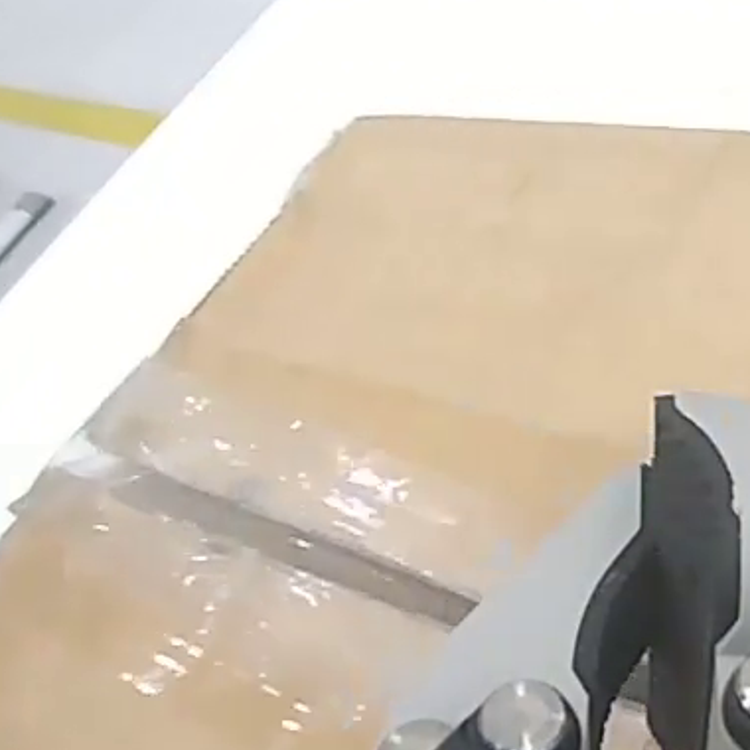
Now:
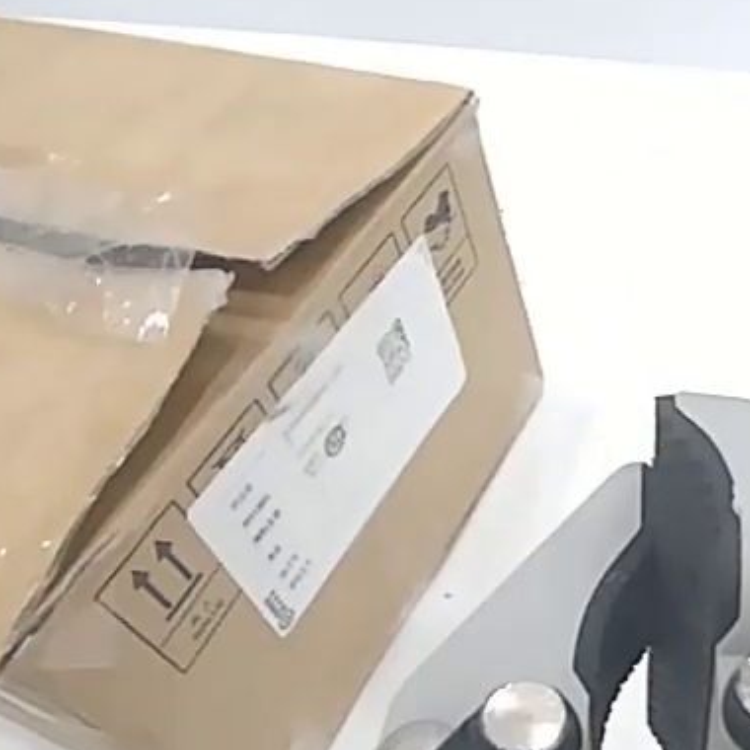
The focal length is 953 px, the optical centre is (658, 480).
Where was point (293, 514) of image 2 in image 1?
out of view
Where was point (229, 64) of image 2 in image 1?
out of view
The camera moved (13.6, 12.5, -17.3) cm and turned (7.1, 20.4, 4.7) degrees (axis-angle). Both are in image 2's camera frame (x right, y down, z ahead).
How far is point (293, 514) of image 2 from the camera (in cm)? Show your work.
In image 1: out of view, so can't triangulate
Depth: about 30.8 cm
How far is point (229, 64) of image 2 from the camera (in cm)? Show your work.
In image 1: out of view, so can't triangulate
Depth: about 36.6 cm
